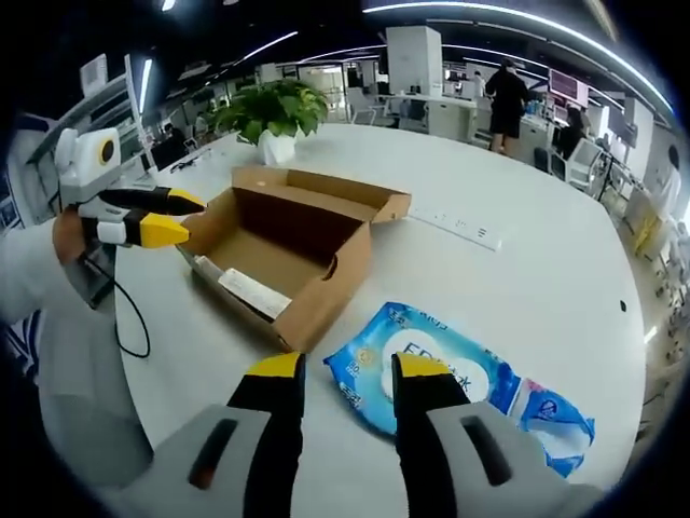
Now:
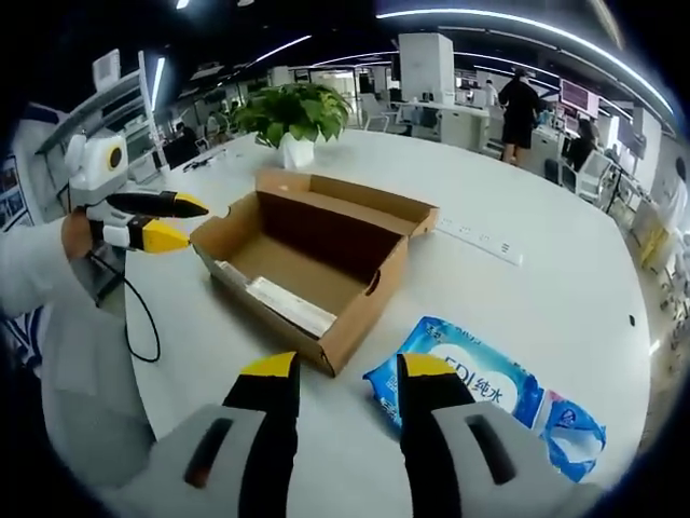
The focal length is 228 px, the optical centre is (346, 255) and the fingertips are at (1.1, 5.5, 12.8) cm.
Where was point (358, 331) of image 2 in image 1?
[321, 317]
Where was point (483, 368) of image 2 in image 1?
[450, 355]
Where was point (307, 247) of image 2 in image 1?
[281, 239]
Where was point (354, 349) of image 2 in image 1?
[320, 335]
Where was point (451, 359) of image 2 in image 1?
[414, 345]
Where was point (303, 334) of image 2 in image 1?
[260, 317]
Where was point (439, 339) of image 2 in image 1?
[403, 324]
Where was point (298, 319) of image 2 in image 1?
[259, 305]
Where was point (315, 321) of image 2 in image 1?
[274, 305]
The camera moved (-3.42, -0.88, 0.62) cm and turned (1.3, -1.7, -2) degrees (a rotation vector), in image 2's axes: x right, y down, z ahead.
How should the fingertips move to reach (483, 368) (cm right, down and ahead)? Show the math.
In image 1: (450, 355)
Lens distortion: too large to triangulate
Depth by eye ≈ 17.1 cm
Right of the camera ≈ 13.2 cm
Down from the camera ≈ 10.9 cm
Offset = (right, down, depth) - fingertips = (13.2, 10.9, 17.1) - (1.1, 5.5, 12.8) = (12.1, 5.4, 4.3) cm
Would closing now pinch that exact spot? no
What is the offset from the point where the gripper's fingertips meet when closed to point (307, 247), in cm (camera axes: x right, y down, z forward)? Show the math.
In image 1: (281, 239)
Lens distortion: too large to triangulate
Depth by eye ≈ 37.0 cm
Right of the camera = (x - centre x) · depth / focal length = (307 - 346) · 37.0 / 228 = -6.3 cm
Down from the camera = (y - centre y) · depth / focal length = (247 - 255) · 37.0 / 228 = -1.3 cm
Offset = (right, down, depth) - fingertips = (-6.3, -1.3, 37.0) - (1.1, 5.5, 12.8) = (-7.4, -6.8, 24.2) cm
Would closing now pinch that exact spot? no
